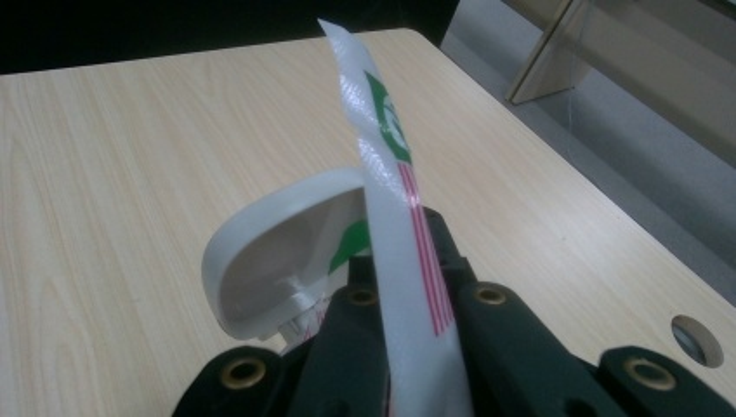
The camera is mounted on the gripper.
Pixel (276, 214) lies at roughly eleven centimetres from the camera.
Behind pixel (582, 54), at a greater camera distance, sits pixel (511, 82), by thirty-eight centimetres.
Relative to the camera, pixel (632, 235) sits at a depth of forty-three centimetres.
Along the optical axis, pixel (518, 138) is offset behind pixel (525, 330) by forty-three centimetres.
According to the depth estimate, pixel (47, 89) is thirty-six centimetres from the camera.
